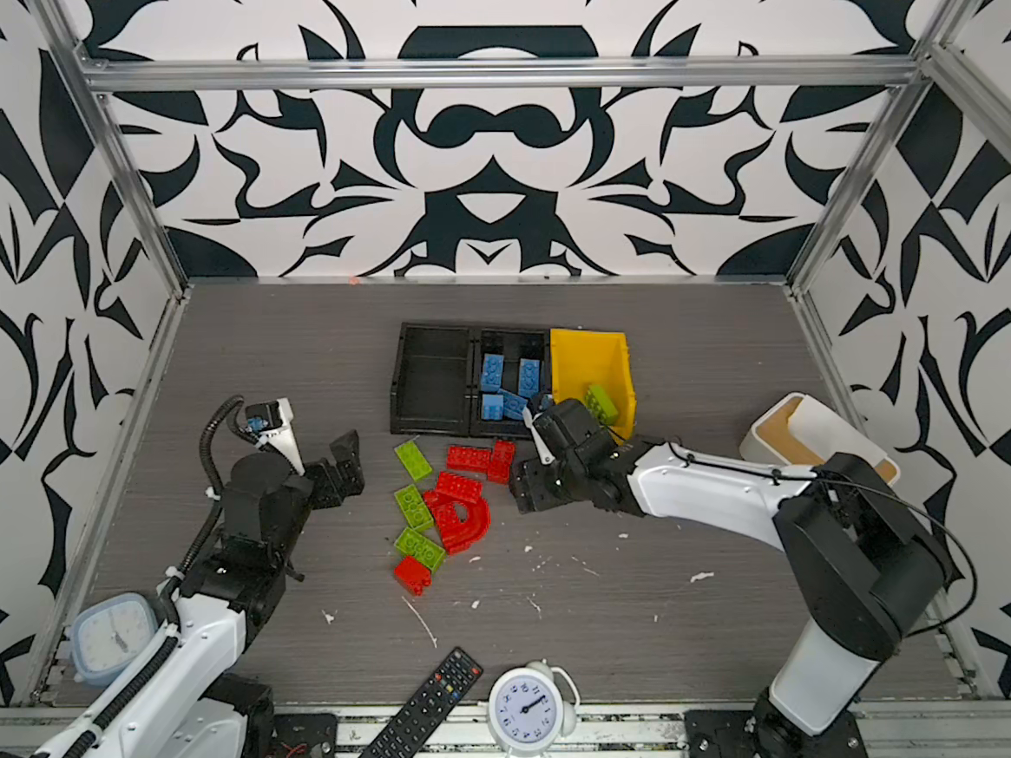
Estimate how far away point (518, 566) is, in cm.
90.2
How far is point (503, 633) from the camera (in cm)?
84.6
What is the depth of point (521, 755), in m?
0.750
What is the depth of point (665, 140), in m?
1.069
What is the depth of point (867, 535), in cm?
52.8
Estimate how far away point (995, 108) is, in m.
0.811
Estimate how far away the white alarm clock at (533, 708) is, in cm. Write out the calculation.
Actual size ≈ 11.2 cm
Opposite edges: (487, 712), (579, 705)
Size in the image = √((579 − 487)² + (712 − 705)²) = 92 px
Focal length ≈ 660 px
Depth = focal length × actual size ÷ size in the image = 660 × 11.2 ÷ 92 = 80.3 cm
